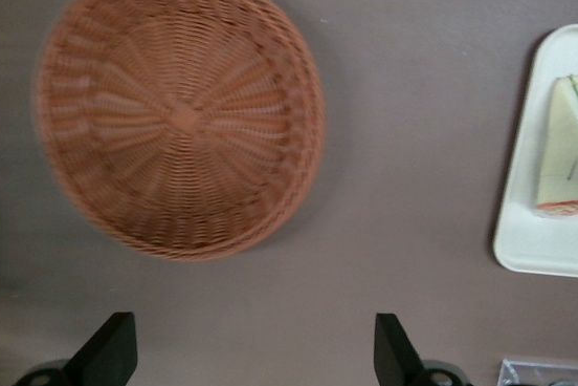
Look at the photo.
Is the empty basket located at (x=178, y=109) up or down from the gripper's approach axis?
up

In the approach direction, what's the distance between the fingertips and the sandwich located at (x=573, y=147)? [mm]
approx. 249 mm

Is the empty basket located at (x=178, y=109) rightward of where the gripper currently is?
no

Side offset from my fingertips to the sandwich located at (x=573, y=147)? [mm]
297 mm to the right

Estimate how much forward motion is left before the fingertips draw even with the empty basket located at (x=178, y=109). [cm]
approx. 29.5 cm

